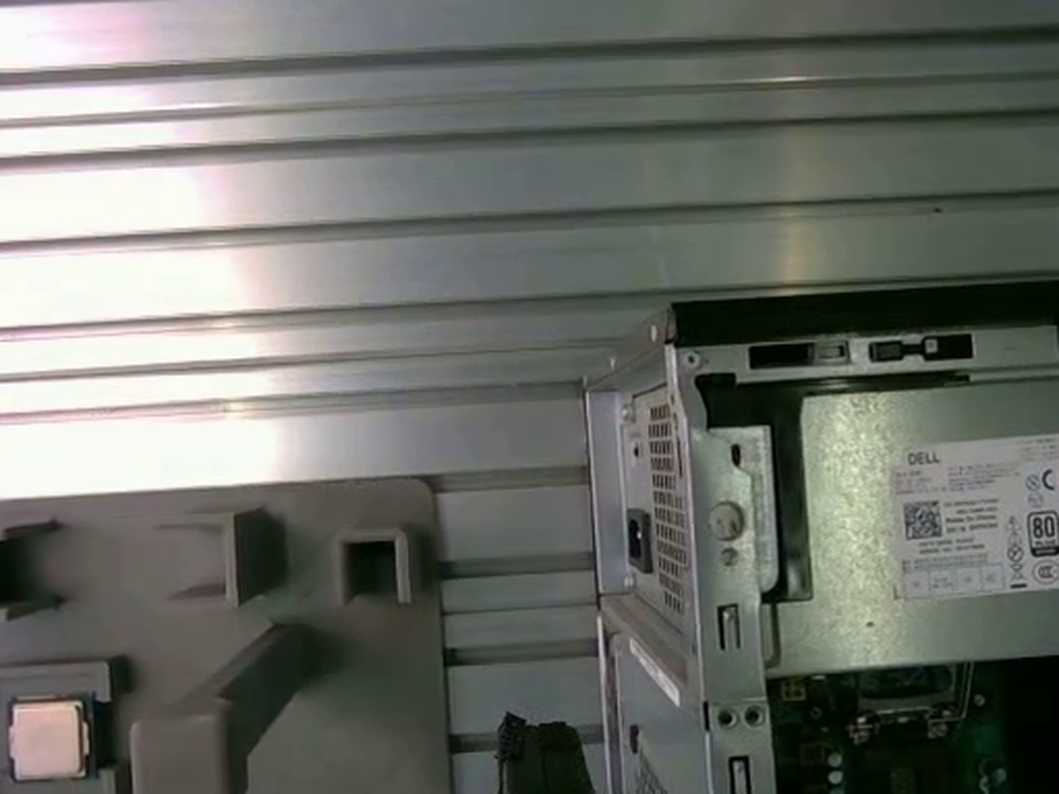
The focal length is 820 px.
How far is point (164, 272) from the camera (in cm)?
38.0
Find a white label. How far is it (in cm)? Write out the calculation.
Position in the image: (1041, 513)
Edges: (1019, 437), (1032, 590)
Span in pixels = √((1032 - 1019)² + (590 - 437)²) = 154 px
Physical span ≈ 4.2 cm
Distance from the camera = focal length · physical span / span in pixels = 820 · 4.2 / 154 = 22.4 cm
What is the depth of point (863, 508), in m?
0.223
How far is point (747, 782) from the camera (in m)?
0.205
